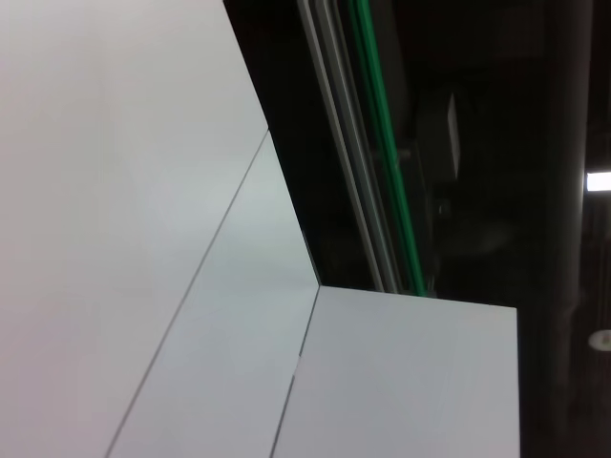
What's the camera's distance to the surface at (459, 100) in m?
2.80

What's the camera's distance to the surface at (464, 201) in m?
3.21

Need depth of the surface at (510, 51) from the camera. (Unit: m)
2.58

